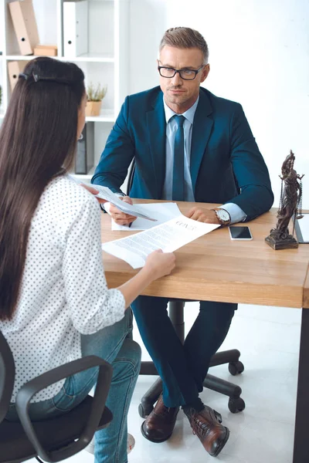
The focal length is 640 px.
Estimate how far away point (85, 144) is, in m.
3.934
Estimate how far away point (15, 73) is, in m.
3.803
